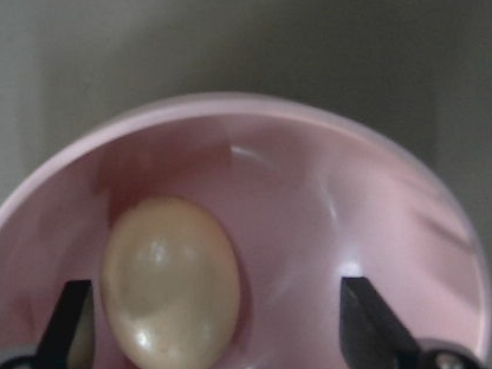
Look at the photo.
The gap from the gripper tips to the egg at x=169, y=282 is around 15 mm.
